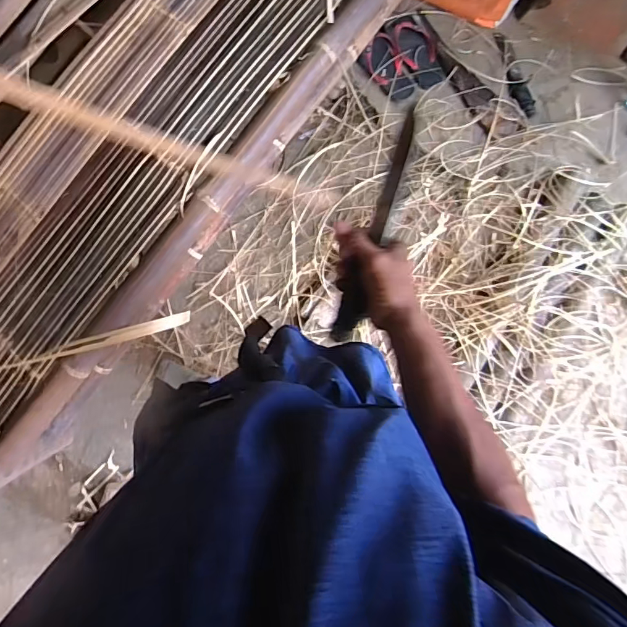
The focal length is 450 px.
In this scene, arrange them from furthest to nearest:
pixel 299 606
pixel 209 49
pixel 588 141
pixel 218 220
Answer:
pixel 588 141, pixel 218 220, pixel 209 49, pixel 299 606

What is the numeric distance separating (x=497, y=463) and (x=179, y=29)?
105.8 centimetres

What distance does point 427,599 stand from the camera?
0.226 metres

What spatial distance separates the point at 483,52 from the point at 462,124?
23.4 centimetres

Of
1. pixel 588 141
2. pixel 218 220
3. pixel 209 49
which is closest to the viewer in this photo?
pixel 209 49

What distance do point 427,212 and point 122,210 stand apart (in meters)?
0.810

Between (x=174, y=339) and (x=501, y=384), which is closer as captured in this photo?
(x=501, y=384)

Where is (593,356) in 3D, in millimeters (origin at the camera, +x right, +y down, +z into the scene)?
(680, 90, 1172)

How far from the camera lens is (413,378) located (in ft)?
1.551

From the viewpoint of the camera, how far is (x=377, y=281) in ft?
1.561

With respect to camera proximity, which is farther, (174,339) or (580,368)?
(174,339)

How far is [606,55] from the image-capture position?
4.066 feet

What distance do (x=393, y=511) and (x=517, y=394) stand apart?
3.351 ft

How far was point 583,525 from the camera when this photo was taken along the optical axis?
1238 millimetres

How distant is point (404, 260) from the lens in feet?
1.560

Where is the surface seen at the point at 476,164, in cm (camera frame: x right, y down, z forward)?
(46.2, -43.4, 126.6)

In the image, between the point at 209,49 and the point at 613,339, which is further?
the point at 613,339

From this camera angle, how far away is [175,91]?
0.965 metres

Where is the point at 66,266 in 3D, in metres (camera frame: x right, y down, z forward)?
(-0.562, -0.114, 1.000)

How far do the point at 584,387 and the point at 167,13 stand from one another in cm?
136.1

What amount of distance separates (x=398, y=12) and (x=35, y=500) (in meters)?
1.719

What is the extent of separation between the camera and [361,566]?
0.232 metres

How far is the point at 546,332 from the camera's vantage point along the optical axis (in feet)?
3.817
